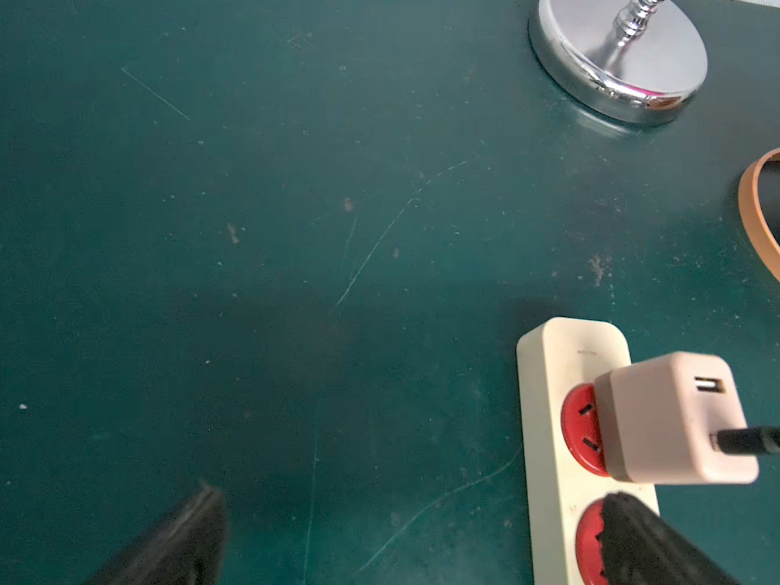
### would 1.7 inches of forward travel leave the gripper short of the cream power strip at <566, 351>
Yes.

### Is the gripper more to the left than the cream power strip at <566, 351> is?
Yes.

